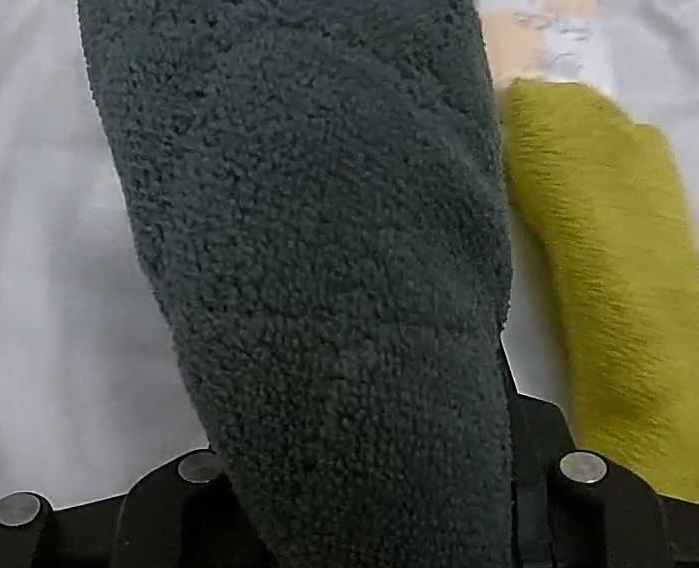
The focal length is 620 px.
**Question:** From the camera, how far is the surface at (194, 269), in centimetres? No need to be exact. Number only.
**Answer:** 7

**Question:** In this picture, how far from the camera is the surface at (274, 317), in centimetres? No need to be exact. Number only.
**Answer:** 7

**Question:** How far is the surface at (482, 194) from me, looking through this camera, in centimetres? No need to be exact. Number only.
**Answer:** 7

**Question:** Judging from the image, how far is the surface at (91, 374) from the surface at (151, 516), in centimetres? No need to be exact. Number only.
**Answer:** 13

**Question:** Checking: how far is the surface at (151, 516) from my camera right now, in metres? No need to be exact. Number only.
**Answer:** 0.07

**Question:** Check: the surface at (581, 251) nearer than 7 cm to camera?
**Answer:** nope

